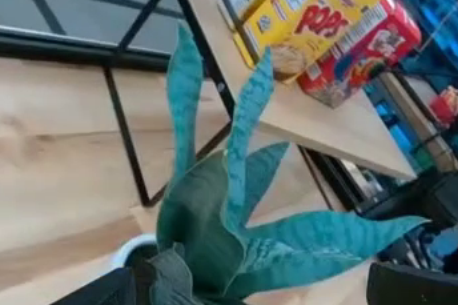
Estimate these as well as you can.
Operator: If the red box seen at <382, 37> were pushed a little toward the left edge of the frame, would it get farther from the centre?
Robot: no
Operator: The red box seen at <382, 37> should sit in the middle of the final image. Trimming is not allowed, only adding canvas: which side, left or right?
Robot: right
